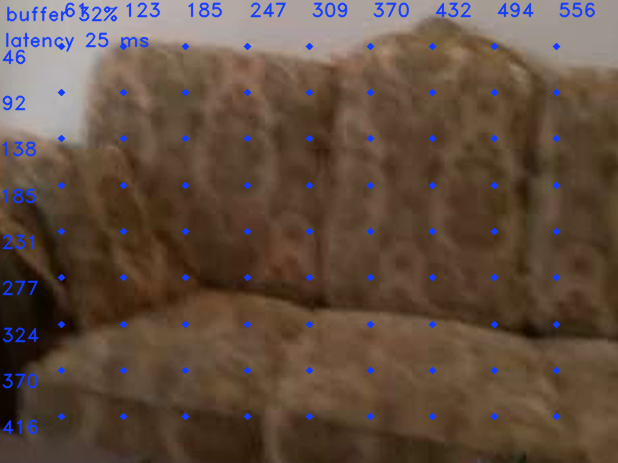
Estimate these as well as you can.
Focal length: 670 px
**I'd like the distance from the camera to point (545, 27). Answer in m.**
2.0 m

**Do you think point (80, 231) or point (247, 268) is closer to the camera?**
Point (80, 231)

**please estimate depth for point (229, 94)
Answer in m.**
1.9 m

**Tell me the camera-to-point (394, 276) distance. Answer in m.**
1.8 m

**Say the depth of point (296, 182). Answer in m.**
1.9 m

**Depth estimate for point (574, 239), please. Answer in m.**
1.7 m

